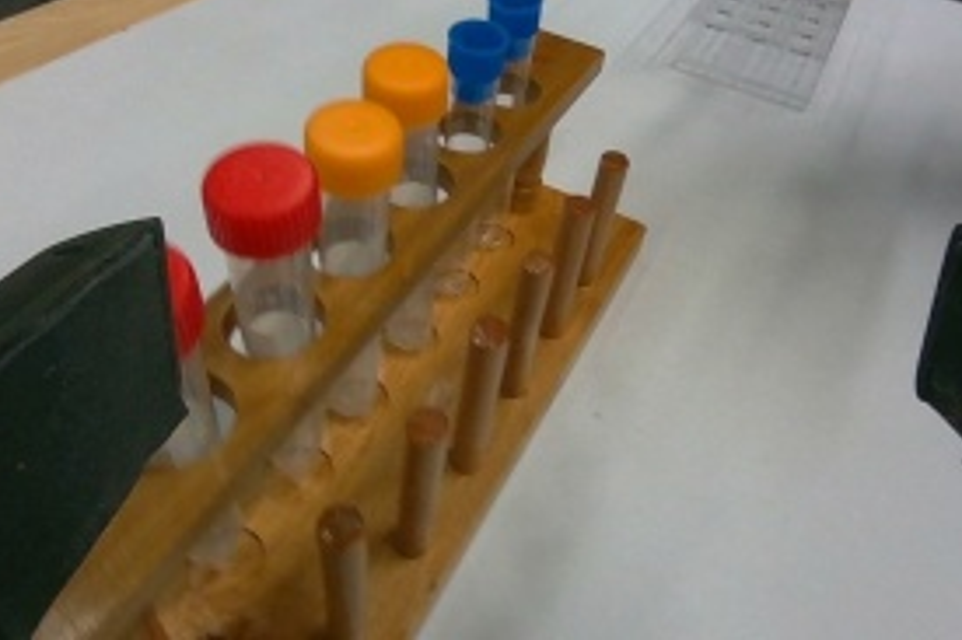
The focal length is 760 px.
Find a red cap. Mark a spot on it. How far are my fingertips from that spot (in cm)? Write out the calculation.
Where the fingertips would meet: pixel (540, 272), depth: about 11.4 cm
Red cap: pixel (260, 187), depth: about 13.6 cm
Forward = object depth - fingertip depth = 13.6 - 11.4 = 2.2 cm
Right of the fingertips: about -4.8 cm
Down from the fingertips: about -1.4 cm
Distance = sqrt(forward^2 + right^2 + down^2) = sqrt(2.2^2 + (-4.8)^2 + (-1.4)^2) = 5.5 cm
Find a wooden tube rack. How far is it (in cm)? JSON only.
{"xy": [152, 596], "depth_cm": 13.1}
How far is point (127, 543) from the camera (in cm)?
13.2
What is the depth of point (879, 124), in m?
0.419
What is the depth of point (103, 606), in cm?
12.5
